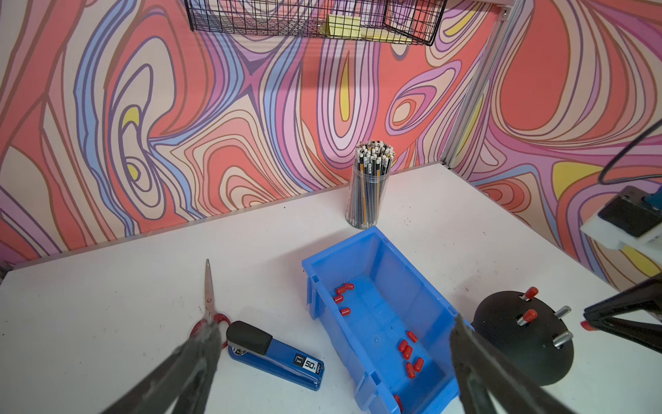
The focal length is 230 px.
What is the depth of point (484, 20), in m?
0.624
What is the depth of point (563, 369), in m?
0.295
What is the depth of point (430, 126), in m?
0.765
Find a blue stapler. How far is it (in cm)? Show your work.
Position in the image: (276, 353)
Edges: (226, 335), (322, 376)
Apparent size = sqrt((322 - 226)^2 + (376 - 335)^2) = 104 px
Actual size ≈ 14.6 cm
Depth = focal length * actual size / apparent size = 230 * 14.6 / 104 = 32.3 cm
